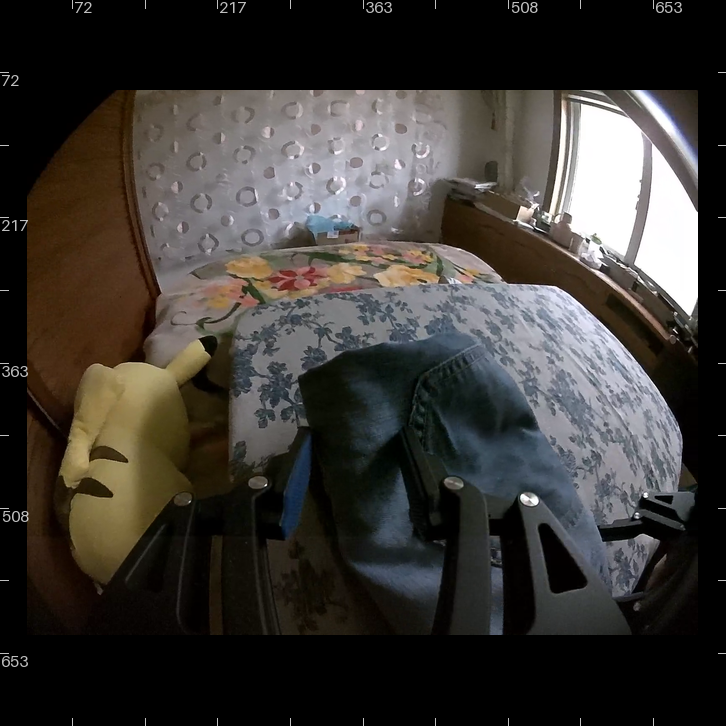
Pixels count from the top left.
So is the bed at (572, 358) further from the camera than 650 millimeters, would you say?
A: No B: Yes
A
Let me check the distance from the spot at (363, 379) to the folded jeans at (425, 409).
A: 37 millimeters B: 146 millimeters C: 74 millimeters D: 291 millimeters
A
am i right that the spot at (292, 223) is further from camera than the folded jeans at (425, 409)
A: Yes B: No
A
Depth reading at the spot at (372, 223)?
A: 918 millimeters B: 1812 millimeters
B
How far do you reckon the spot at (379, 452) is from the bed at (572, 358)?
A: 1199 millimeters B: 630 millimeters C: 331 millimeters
C
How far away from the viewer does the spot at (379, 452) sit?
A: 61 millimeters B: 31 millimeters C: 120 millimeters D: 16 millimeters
C
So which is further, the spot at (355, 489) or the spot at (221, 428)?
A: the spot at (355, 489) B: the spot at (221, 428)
B
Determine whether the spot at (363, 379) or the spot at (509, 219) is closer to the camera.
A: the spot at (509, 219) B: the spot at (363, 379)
B
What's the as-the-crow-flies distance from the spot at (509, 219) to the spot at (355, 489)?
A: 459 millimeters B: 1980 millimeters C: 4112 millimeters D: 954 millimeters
B
